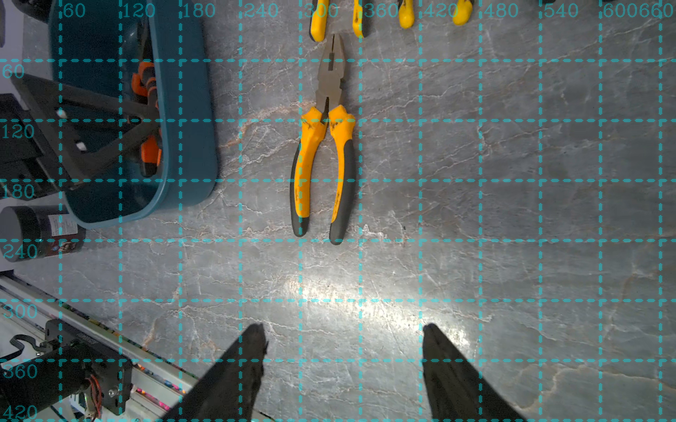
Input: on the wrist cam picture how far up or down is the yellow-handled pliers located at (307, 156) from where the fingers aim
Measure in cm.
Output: 3.0 centimeters up
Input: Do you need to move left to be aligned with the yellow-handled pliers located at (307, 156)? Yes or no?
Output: yes
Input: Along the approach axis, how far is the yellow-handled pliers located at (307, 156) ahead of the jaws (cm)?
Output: approximately 14.5 centimeters
